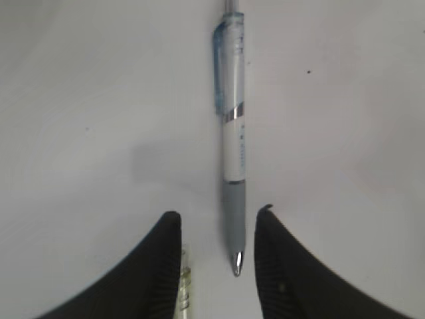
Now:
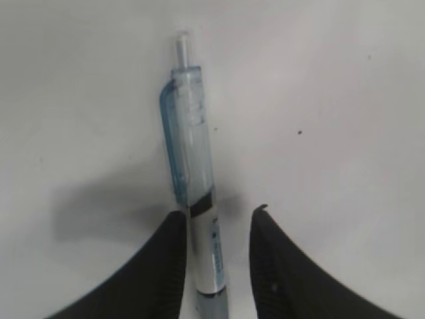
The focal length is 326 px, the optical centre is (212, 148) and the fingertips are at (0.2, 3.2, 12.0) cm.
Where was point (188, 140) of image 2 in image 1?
[230, 64]
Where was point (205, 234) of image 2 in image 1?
[234, 135]
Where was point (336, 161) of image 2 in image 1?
[335, 96]
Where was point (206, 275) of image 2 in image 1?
[232, 166]
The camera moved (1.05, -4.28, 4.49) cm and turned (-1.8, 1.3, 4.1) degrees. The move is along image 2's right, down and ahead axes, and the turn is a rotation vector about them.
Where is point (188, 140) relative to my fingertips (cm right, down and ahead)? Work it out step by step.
In image 1: (230, 64)
Lens distortion: small
Without the rotation = (230, 64) rotated by (1.8, -1.3, -4.1) degrees = (216, 52)
Parallax in y = 52 - 140 = -88 px
Pixels from centre = 52 - 148 = -96 px
Depth = (focal length * move down - pixels from centre * move ahead) / parallax = (326 * (-4.28) - (-96) * 4.49) / (-88) = (-1395.28 - (-431.04)) / (-88) = -964.24 / (-88) = 11.0 cm
Right of the camera = (x - centre x) * depth / focal length = (188 - 212) * 11.0 / 326 = -0.8 cm
Down from the camera = (y - centre y) * depth / focal length = (140 - 148) * 11.0 / 326 = -0.3 cm
Offset = (right, down, depth) - fingertips = (-0.8, -0.3, 11.0) - (0.2, 3.2, 12.0) = (-1.0, -3.5, -1.0) cm
If I closed now, would that point be between the fingertips? no
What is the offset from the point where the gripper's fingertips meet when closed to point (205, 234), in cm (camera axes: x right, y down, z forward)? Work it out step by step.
In image 1: (234, 135)
Lens distortion: small
Without the rotation = (234, 135) rotated by (1.8, -1.3, -4.1) degrees = (225, 123)
Parallax in y = 123 - 234 = -111 px
Pixels from centre = 123 - 148 = -25 px
Depth = (focal length * move down - pixels from centre * move ahead) / parallax = (326 * (-4.28) - (-25) * 4.49) / (-111) = (-1395.28 - (-112.25)) / (-111) = -1283.03 / (-111) = 11.6 cm
Right of the camera = (x - centre x) * depth / focal length = (205 - 212) * 11.6 / 326 = -0.2 cm
Down from the camera = (y - centre y) * depth / focal length = (234 - 148) * 11.6 / 326 = 3.1 cm
Offset = (right, down, depth) - fingertips = (-0.2, 3.1, 11.6) - (0.2, 3.2, 12.0) = (-0.4, -0.1, -0.4) cm
If I closed now, would that point be between the fingertips? yes
